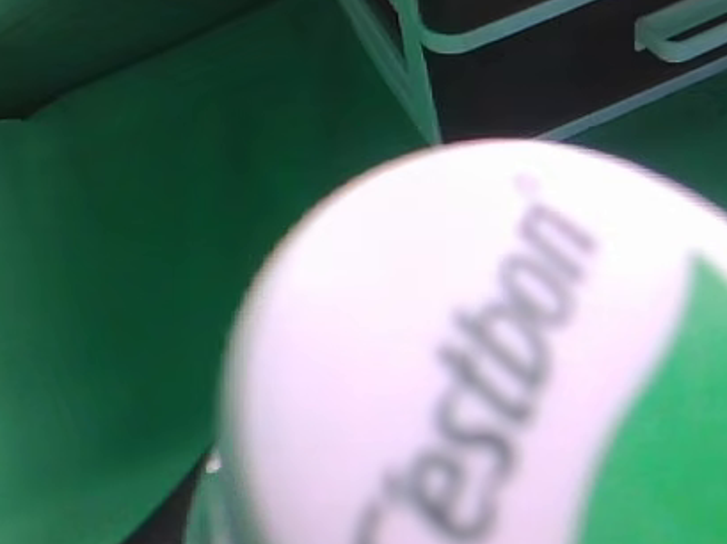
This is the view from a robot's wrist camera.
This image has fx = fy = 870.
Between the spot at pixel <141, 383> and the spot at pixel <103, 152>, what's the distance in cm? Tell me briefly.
approx 19 centimetres

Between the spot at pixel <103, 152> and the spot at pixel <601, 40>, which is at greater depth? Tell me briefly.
the spot at pixel <103, 152>

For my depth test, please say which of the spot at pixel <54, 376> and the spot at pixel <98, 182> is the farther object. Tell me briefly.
Looks like the spot at pixel <98, 182>.

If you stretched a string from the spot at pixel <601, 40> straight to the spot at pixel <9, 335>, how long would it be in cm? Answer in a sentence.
That's roughly 38 centimetres.

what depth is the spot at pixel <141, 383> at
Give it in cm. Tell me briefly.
48 centimetres, roughly.

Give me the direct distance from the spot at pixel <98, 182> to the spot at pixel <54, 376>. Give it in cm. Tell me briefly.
~15 centimetres

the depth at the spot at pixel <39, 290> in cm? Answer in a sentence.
Its depth is about 54 centimetres.

